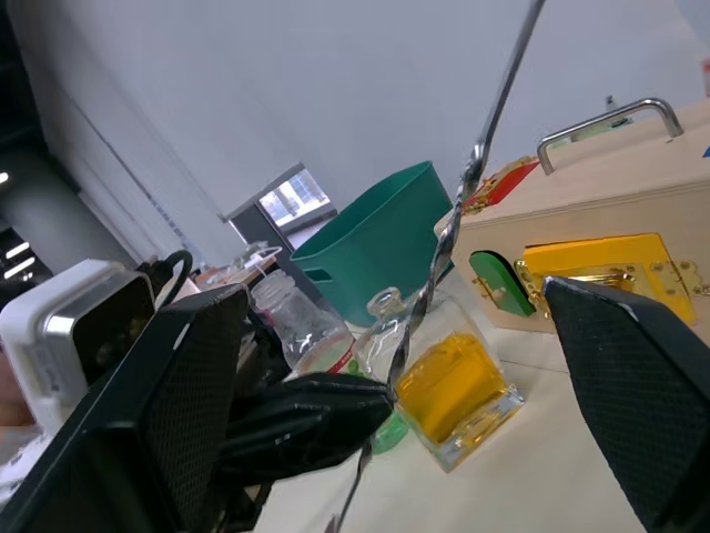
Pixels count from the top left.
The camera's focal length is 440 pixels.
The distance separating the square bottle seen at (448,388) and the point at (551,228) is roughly 14.7 centimetres.
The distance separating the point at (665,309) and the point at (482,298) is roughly 39.3 centimetres.
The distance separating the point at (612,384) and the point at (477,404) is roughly 29.1 centimetres.
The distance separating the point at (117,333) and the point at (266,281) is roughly 22.6 centimetres.
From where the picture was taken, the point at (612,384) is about 7.7 centimetres away.
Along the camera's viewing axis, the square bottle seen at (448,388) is 34.1 centimetres out.
